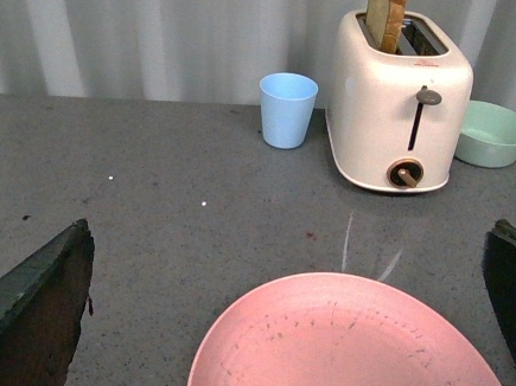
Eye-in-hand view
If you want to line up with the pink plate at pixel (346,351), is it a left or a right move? Right.
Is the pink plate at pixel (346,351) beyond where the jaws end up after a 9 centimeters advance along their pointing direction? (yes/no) Yes.
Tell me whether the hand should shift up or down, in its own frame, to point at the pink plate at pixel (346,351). Down.
